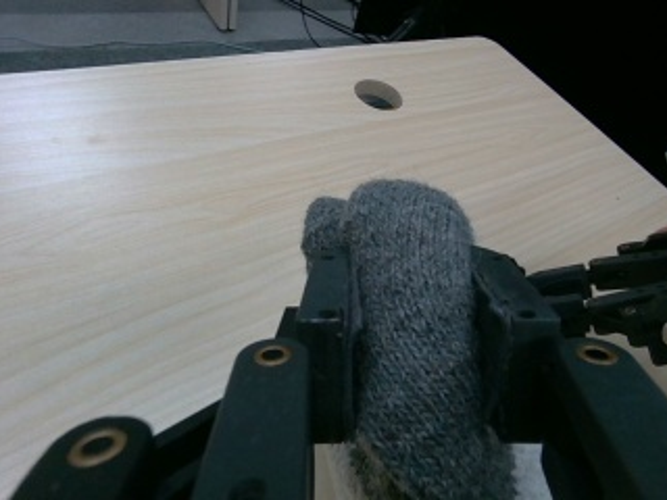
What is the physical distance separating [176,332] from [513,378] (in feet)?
0.71

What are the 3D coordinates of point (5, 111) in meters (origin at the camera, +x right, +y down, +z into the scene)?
(-0.220, -0.093, 0.323)

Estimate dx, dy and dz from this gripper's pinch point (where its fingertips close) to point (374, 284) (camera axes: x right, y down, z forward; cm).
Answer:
(-1.2, -0.1, -2.4)

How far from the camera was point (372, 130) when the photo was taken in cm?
40.5

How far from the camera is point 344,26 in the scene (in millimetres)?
1643

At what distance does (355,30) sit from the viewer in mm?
1451

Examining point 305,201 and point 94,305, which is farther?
point 305,201

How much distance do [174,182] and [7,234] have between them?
0.317 ft

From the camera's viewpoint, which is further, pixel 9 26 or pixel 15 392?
pixel 9 26

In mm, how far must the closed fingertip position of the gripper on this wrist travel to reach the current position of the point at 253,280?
186

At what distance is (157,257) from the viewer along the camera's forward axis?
0.28m

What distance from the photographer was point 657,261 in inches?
9.85

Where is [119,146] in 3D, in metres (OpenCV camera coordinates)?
(-0.147, -0.072, 0.326)

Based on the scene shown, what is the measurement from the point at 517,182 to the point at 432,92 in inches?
5.35

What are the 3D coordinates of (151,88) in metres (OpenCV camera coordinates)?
(-0.143, -0.128, 0.371)

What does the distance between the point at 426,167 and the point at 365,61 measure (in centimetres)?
15.8

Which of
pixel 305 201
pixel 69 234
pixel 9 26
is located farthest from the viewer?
pixel 9 26

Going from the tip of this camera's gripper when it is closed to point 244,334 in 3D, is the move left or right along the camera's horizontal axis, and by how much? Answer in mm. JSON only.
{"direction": "left", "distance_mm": 69}

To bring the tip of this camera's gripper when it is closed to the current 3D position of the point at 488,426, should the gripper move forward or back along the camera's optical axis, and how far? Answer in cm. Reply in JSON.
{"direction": "back", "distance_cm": 3.4}

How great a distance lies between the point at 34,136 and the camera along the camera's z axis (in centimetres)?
31.6

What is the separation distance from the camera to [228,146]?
351mm

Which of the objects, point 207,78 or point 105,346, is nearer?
point 105,346

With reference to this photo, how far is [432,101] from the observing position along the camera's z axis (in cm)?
45.9

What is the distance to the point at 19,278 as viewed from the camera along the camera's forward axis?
0.835ft

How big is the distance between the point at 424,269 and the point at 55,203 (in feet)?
0.90

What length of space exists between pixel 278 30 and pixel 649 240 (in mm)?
1606

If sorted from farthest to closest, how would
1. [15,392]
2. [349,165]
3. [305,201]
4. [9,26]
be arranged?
[9,26], [349,165], [305,201], [15,392]
